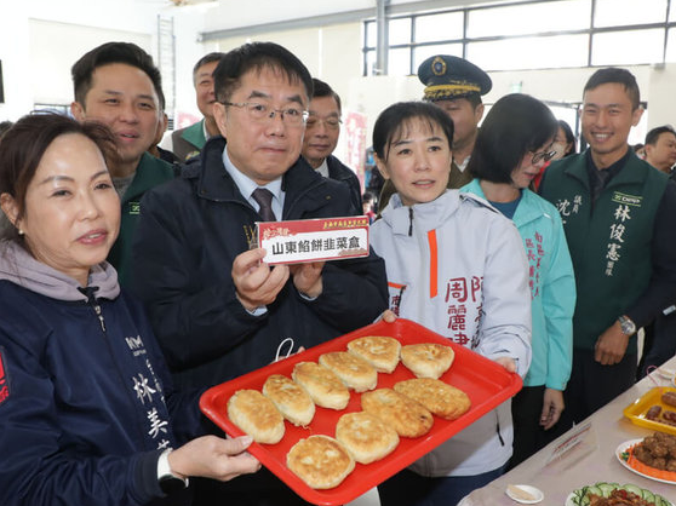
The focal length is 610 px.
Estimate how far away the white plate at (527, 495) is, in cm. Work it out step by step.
Edge pixels: (505, 492), (544, 496)
Physical size ≈ 9.2 cm
Size in the image = sqrt((544 - 505)^2 + (496 - 492)^2) = 39 px
Distance from the camera = focal length * physical size / size in the image = 610 * 9.2 / 39 = 143.9 cm
